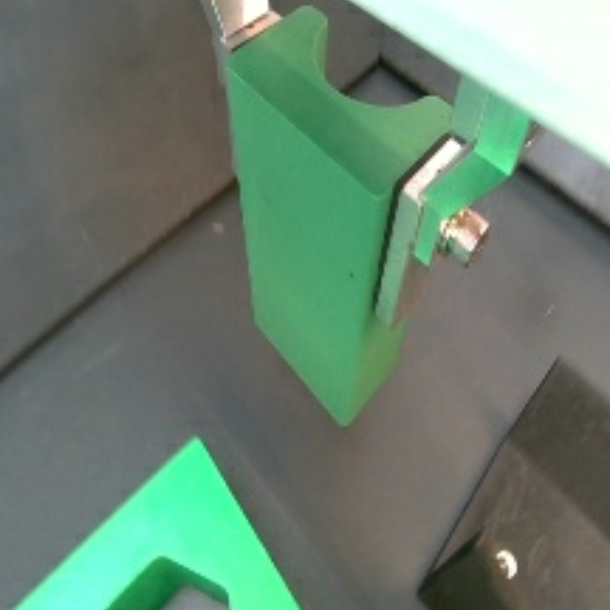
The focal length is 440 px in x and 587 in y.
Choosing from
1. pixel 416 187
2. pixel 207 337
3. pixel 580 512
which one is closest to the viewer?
pixel 416 187

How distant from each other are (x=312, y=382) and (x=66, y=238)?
0.506 ft

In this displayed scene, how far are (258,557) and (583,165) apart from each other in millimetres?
284

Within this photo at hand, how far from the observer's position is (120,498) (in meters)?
0.21

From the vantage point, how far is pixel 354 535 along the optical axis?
0.689 feet

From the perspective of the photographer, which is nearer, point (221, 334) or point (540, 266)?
point (221, 334)

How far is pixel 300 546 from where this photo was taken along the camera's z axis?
206mm

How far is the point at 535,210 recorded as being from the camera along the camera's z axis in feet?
1.01

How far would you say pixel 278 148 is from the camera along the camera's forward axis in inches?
5.41

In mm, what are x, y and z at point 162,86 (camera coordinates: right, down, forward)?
(-87, -101, 269)

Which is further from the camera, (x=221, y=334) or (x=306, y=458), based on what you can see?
(x=221, y=334)

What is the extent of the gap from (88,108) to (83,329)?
9.4 cm

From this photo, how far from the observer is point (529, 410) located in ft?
0.72

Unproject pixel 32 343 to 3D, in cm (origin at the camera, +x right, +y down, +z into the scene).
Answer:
(-15.2, 1.6, 24.0)

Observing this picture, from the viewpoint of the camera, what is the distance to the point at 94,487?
8.43 inches

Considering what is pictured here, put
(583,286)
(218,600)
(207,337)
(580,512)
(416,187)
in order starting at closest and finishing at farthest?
1. (416,187)
2. (218,600)
3. (580,512)
4. (207,337)
5. (583,286)

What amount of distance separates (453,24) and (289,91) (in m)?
0.07

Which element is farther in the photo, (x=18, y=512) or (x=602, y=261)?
(x=602, y=261)

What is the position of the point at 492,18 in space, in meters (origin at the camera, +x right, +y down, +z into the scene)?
(0.028, -0.032, 0.066)

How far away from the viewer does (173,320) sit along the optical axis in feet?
0.84

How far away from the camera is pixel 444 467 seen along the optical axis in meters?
0.23

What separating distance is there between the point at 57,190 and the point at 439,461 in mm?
233

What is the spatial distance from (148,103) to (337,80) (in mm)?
148
